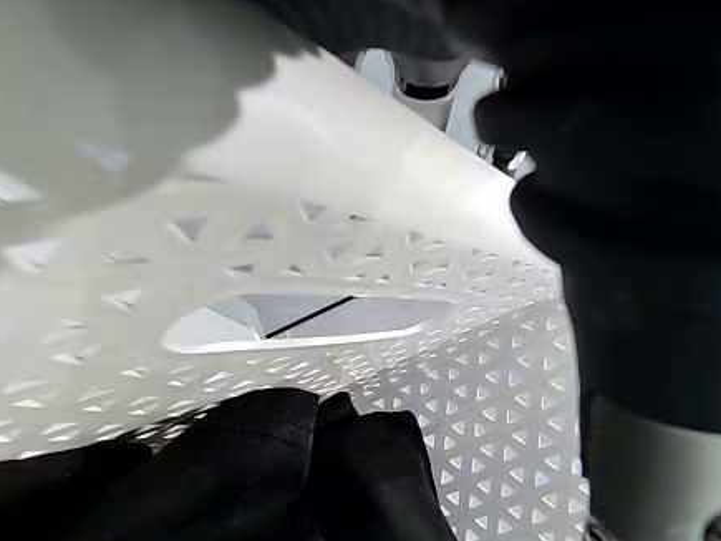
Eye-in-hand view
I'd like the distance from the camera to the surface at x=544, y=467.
229 millimetres or so.
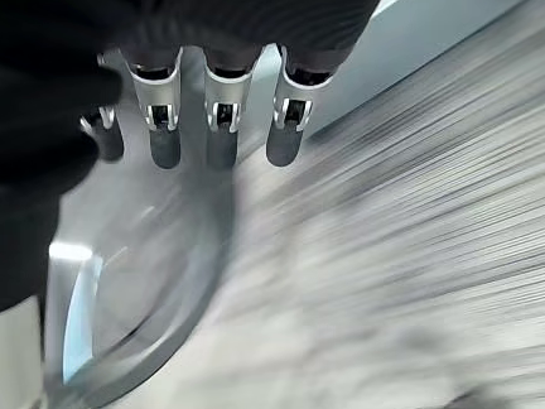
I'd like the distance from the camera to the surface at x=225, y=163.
213 millimetres or so.
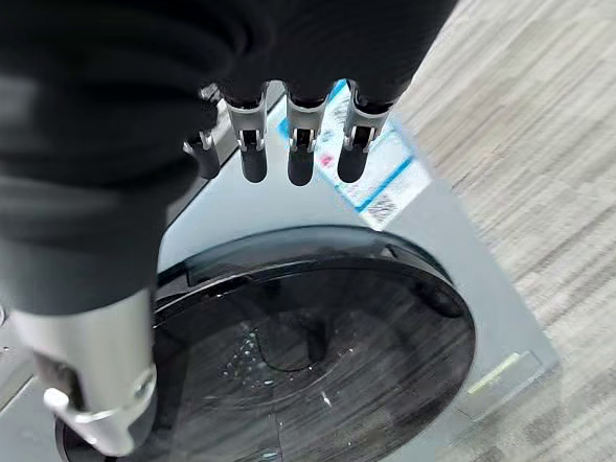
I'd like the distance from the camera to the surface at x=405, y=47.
80 millimetres or so.
